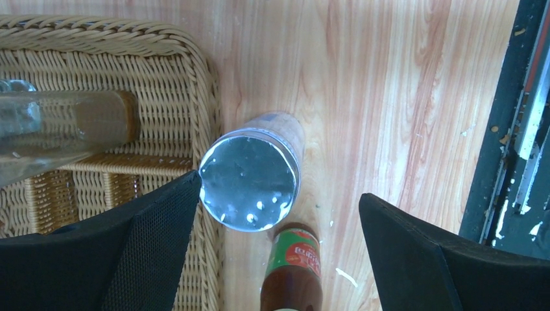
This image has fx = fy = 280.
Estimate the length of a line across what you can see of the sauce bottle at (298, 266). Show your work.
Actual size ≈ 4.8 cm
Opposite edges: (267, 266), (320, 266)
Apparent size = 320 − 267 = 53 px
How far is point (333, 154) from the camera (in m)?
0.30
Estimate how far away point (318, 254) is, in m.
0.28
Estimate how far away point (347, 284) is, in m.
0.33
